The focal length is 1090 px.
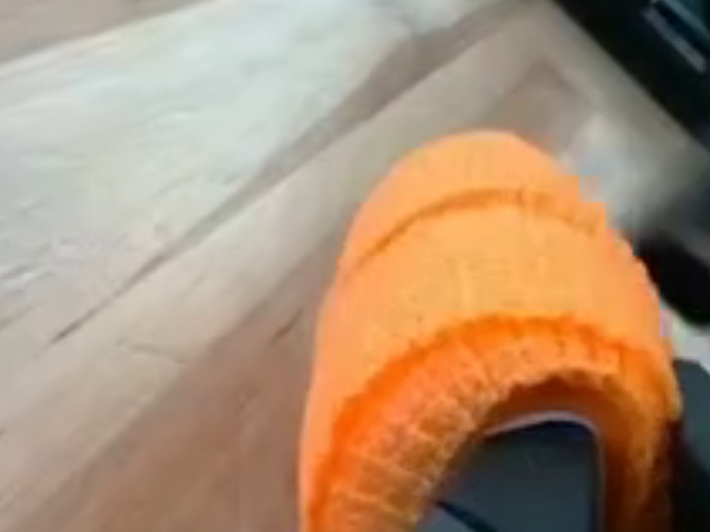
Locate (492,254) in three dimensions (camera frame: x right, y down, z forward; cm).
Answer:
(1.3, -0.1, 10.0)

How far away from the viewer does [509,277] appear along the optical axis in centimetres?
9.6

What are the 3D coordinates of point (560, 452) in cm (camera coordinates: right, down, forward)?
(1.5, 1.4, 8.1)

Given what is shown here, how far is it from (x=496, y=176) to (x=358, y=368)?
34 mm

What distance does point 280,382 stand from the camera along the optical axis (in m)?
0.161

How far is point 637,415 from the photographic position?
0.285ft

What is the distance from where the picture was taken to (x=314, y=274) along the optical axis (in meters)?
0.181

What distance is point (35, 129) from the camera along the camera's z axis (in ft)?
0.539

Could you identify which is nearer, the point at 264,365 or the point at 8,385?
the point at 8,385

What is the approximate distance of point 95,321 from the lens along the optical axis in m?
0.149

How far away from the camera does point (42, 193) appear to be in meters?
0.158

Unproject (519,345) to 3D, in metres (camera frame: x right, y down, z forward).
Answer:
(0.014, 0.006, 0.089)

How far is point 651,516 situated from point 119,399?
0.256ft

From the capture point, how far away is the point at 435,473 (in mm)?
89

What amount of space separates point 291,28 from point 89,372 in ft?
0.348

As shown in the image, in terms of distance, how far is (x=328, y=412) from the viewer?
94 millimetres

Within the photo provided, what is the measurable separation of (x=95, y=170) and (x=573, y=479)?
10.9 cm

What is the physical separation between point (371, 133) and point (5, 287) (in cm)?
9.4
